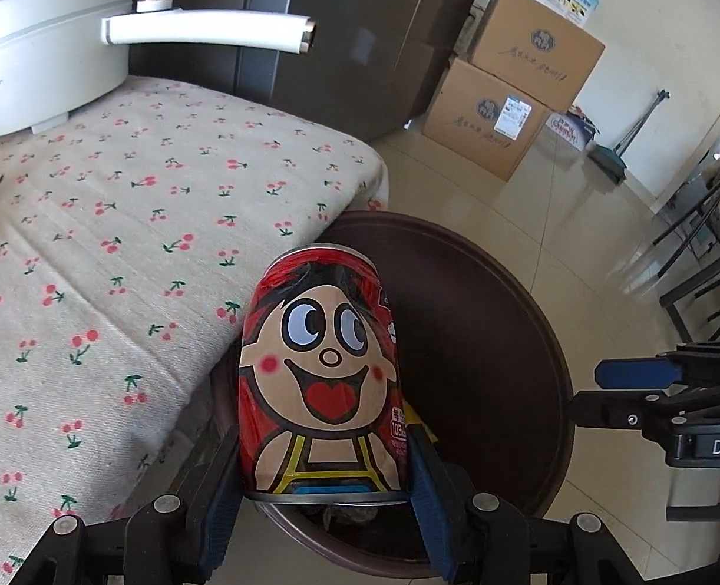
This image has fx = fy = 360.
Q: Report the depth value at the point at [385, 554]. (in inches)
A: 5.8 in
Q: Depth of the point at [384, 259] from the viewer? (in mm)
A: 322 mm
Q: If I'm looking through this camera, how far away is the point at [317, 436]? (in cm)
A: 8.6 cm
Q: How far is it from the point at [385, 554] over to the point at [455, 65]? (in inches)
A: 47.1 in
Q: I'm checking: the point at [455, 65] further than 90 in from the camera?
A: No
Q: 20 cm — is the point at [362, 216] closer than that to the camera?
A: No
